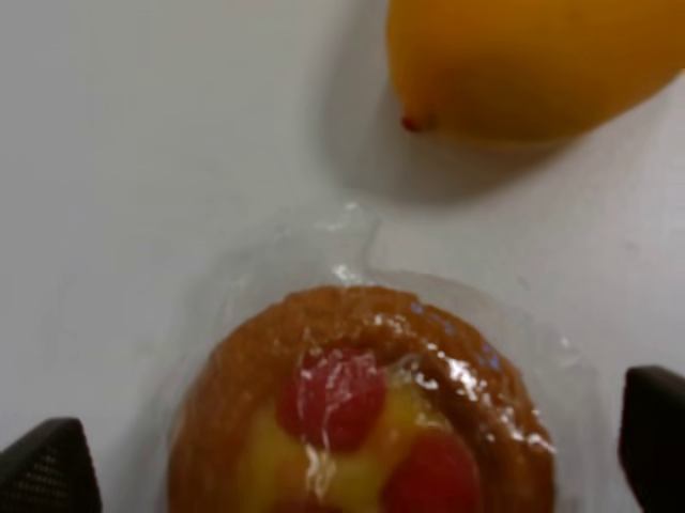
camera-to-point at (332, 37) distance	175 millimetres
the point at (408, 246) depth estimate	163 millimetres
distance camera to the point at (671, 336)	151 millimetres
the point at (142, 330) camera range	162 millimetres
